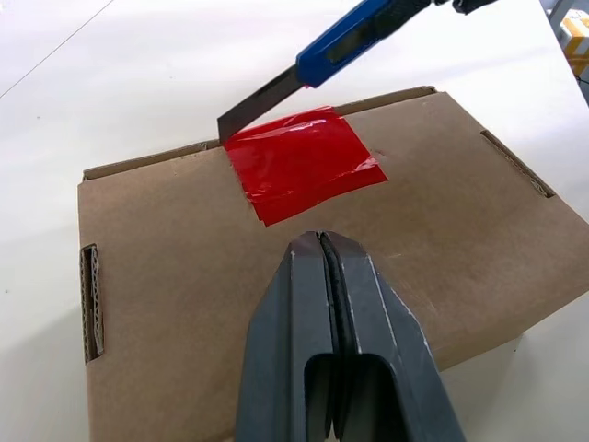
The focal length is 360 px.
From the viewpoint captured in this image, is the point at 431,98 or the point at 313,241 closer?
the point at 313,241

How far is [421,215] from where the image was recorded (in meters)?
0.119

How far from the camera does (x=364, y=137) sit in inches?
5.65

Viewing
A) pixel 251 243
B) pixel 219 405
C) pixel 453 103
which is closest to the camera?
pixel 219 405

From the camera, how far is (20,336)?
5.76 inches

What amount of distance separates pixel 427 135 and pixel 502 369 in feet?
0.315

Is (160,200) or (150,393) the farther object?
(160,200)

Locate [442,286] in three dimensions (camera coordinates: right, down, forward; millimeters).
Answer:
(43, 19, 103)

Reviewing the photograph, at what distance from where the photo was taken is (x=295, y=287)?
0.225ft

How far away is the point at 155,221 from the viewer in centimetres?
11.9

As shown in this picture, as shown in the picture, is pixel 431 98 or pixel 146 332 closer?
pixel 146 332

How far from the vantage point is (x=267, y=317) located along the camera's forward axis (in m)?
0.067

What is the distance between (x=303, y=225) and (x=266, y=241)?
0.013 metres

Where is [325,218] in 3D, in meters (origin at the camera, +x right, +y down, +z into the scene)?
(0.011, 0.000, 0.119)

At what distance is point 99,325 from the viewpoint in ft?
0.314

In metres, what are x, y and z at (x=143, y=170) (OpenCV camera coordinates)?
(-0.054, -0.018, 0.133)

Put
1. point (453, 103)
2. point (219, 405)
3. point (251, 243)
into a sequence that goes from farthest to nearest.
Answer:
point (453, 103)
point (251, 243)
point (219, 405)

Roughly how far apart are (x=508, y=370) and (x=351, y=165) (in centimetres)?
10.0

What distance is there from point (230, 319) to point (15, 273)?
129 millimetres

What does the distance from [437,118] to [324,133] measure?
0.049m

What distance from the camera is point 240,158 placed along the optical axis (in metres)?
0.137

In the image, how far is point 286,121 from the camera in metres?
0.149

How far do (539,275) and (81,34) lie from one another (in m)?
0.361
